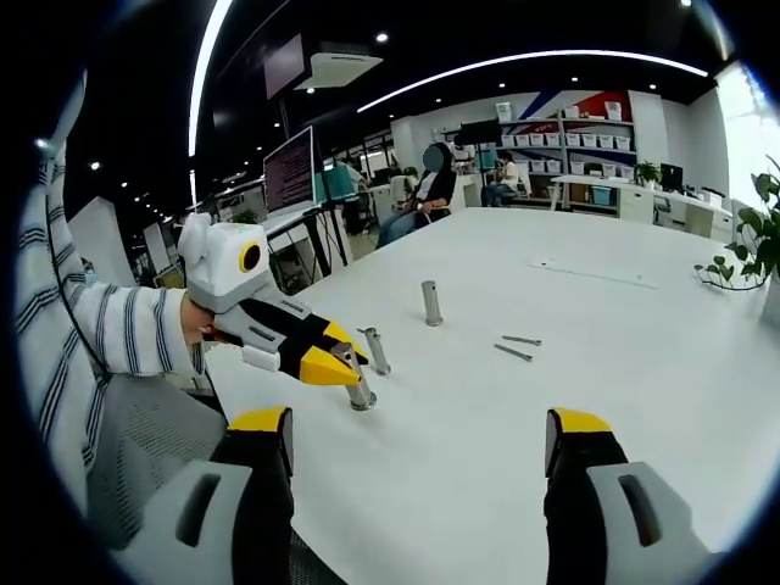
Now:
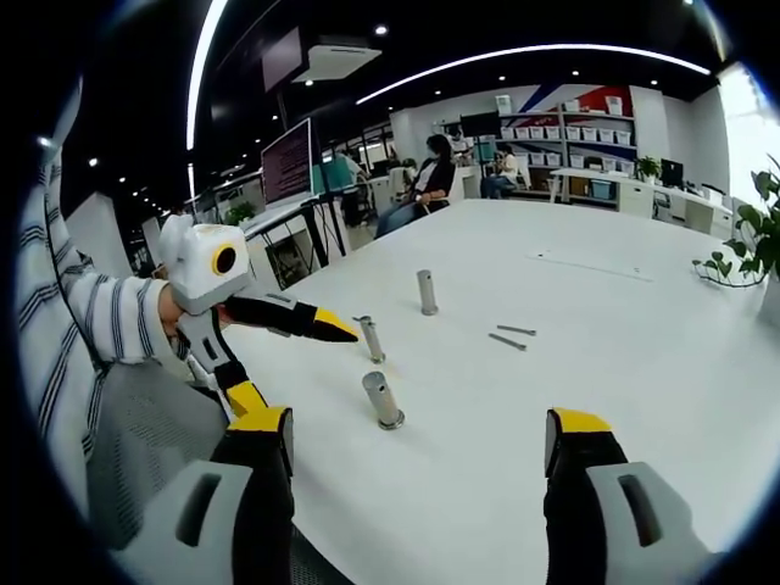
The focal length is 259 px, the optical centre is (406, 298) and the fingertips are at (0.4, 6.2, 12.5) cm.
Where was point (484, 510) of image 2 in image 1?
[486, 516]
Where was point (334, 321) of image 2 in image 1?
[340, 335]
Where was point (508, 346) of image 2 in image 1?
[513, 356]
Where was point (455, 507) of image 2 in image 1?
[457, 513]
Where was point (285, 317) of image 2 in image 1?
[296, 328]
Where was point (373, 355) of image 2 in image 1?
[378, 367]
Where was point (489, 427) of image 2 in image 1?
[493, 436]
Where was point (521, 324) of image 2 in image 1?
[526, 334]
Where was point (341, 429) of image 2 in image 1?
[344, 435]
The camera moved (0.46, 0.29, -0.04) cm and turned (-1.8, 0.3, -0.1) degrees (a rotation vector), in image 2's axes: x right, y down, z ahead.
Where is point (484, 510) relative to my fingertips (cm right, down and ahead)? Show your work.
In image 1: (486, 516)
Lens distortion: too large to triangulate
Depth by eye ≈ 14.0 cm
Right of the camera ≈ 5.9 cm
Down from the camera ≈ 16.0 cm
Offset = (right, down, depth) - fingertips = (5.9, 16.0, 14.0) - (0.4, 6.2, 12.5) = (5.5, 9.8, 1.5) cm
If I closed now, would that point be between the fingertips? no
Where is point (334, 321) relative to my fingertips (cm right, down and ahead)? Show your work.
In image 1: (340, 335)
Lens distortion: small
With the camera's turn undone = (340, 335) rotated by (1.8, -0.3, 0.1) degrees = (339, 327)
Disparity in y = 327 - 321 = 6 px, too small to triangulate
Depth by eye ≈ 24.5 cm
Right of the camera ≈ -7.0 cm
Down from the camera ≈ 2.2 cm
Offset = (right, down, depth) - fingertips = (-7.0, 2.2, 24.5) - (0.4, 6.2, 12.5) = (-7.4, -4.0, 12.0) cm
If I closed now, would that point be between the fingertips? no
